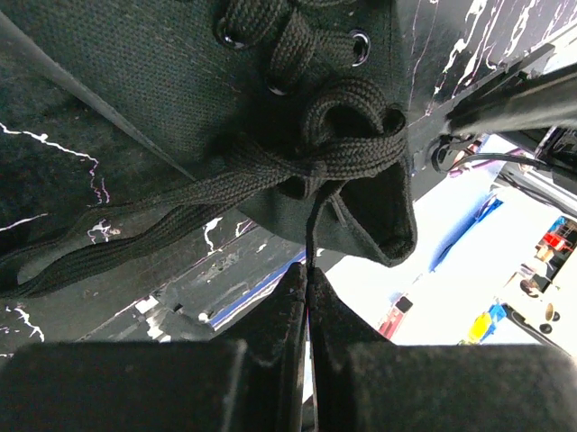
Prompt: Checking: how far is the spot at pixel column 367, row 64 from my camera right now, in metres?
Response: It's about 0.103 metres away.

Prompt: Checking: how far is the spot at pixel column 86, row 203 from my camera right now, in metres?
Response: It's about 0.136 metres away.

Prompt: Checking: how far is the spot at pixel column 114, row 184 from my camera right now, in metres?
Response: It's about 0.139 metres away.

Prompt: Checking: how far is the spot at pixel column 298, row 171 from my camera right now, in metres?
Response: It's about 0.097 metres away.

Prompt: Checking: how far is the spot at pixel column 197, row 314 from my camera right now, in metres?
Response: It's about 0.239 metres away.

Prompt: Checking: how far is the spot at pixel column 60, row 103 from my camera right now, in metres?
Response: It's about 0.111 metres away.

